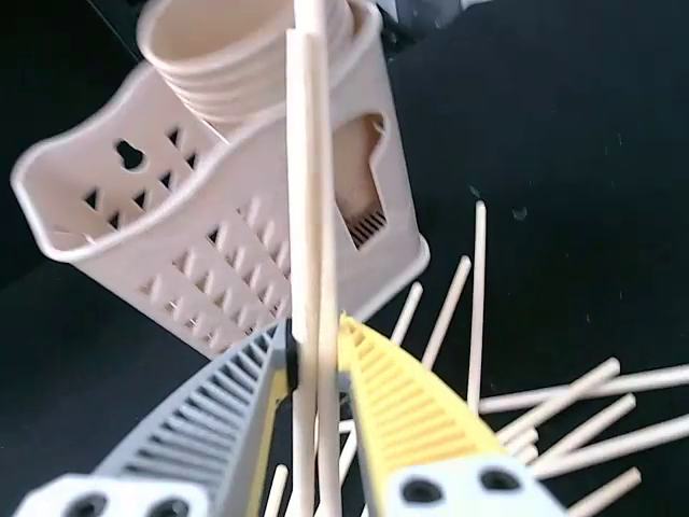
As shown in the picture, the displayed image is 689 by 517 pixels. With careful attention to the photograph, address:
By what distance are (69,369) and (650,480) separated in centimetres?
35.2

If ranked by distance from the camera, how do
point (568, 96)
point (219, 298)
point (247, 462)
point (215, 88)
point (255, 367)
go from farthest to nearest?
1. point (568, 96)
2. point (219, 298)
3. point (215, 88)
4. point (255, 367)
5. point (247, 462)

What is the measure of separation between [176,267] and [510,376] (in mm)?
177

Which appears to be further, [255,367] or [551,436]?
[551,436]

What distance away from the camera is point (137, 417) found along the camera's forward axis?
0.309 metres

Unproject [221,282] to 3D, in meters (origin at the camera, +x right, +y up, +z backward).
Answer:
(-0.051, -0.014, -0.222)

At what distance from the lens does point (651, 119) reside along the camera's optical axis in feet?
1.051

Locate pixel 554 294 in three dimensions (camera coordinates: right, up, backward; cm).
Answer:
(12.4, -2.4, -27.4)

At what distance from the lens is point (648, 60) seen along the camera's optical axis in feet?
1.145

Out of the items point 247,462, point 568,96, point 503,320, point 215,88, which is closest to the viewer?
point 247,462

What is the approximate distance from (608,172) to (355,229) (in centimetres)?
16.8

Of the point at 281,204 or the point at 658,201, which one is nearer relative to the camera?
the point at 281,204

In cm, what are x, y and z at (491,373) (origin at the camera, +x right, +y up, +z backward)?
(8.4, -6.4, -26.0)

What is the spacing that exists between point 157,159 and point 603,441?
0.851ft

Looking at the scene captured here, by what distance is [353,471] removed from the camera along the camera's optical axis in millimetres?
253

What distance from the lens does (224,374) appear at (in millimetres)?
106

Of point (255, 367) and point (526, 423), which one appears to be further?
point (526, 423)

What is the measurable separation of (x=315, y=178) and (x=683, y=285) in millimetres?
238

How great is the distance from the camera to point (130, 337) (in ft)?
1.138

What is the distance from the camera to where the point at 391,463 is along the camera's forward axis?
0.083m

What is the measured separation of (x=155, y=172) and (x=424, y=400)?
0.212 metres

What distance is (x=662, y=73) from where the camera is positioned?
1.112 feet

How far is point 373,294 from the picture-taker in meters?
0.300
